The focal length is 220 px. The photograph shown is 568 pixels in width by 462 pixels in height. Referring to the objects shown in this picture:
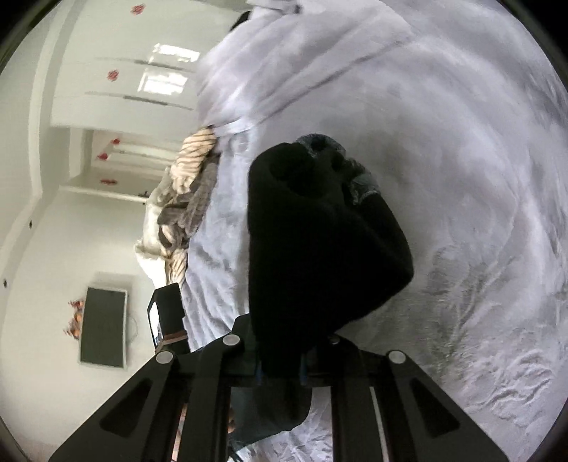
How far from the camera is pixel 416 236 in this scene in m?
0.131

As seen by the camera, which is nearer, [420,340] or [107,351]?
[420,340]

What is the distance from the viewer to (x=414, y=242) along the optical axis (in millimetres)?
132

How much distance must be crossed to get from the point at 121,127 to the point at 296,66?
2.336 meters

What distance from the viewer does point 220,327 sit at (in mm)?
375

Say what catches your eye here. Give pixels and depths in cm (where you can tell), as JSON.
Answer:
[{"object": "wall screen", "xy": [103, 326], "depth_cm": 121.7}, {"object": "bedspread", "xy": [461, 177], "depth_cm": 10.4}, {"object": "pants", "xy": [312, 248]}]

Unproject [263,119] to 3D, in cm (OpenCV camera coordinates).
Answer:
(-3.1, -23.4, 37.1)

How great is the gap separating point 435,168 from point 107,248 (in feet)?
7.971

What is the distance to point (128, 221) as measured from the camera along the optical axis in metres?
2.043

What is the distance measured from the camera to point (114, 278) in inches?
61.76

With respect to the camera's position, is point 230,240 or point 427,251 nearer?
point 427,251

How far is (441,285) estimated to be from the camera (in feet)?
0.362

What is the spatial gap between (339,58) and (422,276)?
0.267 meters

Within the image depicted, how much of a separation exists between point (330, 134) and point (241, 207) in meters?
0.220

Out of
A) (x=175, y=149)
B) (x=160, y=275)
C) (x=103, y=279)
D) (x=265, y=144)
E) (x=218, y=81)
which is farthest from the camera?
(x=175, y=149)

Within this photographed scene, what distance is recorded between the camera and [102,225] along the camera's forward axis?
1789mm

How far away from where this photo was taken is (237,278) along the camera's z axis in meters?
0.351

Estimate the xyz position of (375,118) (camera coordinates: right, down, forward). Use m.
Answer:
(0.089, -0.116, 0.168)
